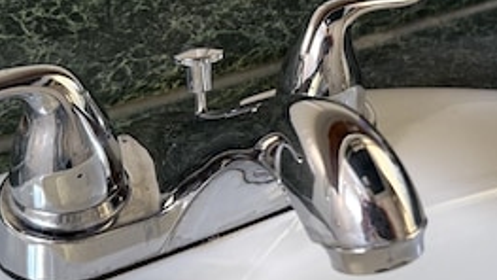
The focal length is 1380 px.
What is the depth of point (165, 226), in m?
0.544
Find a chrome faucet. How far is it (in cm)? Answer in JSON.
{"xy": [229, 180], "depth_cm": 55.3}
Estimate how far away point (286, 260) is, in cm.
56.5
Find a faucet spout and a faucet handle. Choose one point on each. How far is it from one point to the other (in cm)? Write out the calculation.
Faucet spout: pixel (346, 188), depth ~ 47.2 cm
Faucet handle: pixel (44, 140), depth ~ 51.2 cm
Gap across the image ~ 11.4 cm
Depth gap = 51.2 - 47.2 = 4.0 cm
Distance = sqrt(gap across the image**2 + depth gap**2) = sqrt(11.4**2 + 4.0**2) = 12.1 cm
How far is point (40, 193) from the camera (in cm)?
51.8
